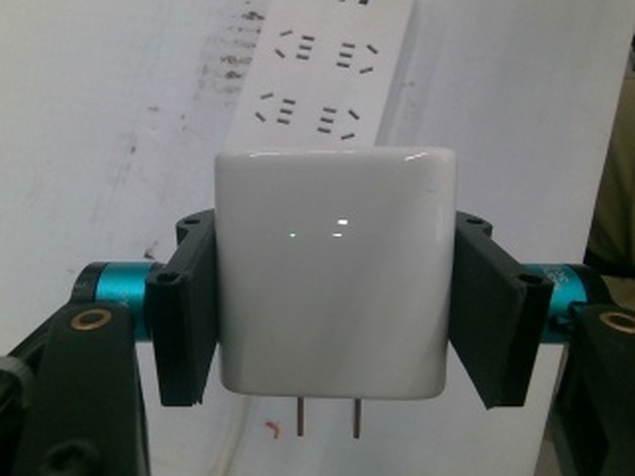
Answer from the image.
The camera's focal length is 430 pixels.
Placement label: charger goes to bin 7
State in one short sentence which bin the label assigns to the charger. The charger goes to bin 7.
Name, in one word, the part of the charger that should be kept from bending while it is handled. Prongs
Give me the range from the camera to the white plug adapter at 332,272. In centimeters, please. 9 cm.
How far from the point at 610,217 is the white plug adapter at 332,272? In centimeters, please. 42 cm.
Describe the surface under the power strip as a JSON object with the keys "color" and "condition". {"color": "white", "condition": "marked with dark smudges"}
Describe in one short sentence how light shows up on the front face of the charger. A few small bright reflections show on its glossy face.
